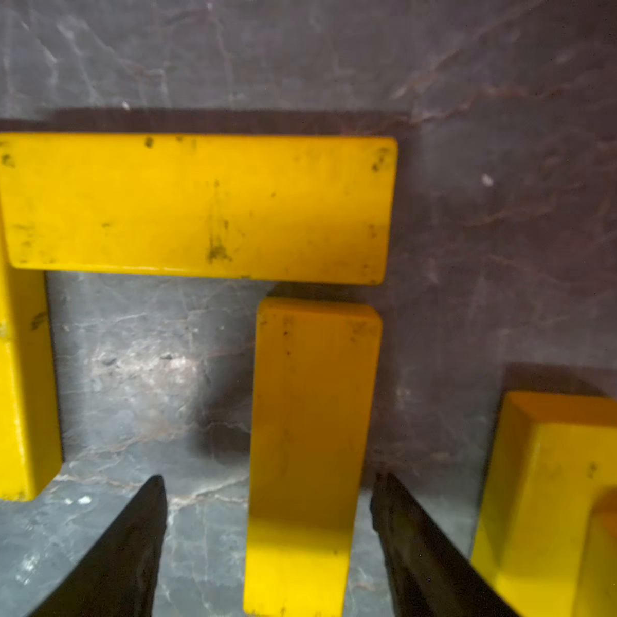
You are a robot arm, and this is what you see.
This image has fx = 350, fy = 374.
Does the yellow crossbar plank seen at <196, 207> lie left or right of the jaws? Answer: Left
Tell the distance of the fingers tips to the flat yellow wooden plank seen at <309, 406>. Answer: 3 cm
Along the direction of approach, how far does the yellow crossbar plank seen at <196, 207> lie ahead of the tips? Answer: 2 cm
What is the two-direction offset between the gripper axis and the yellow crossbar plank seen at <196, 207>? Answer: Left 2 cm / up 7 cm
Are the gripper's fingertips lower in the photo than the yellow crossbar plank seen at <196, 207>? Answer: Yes
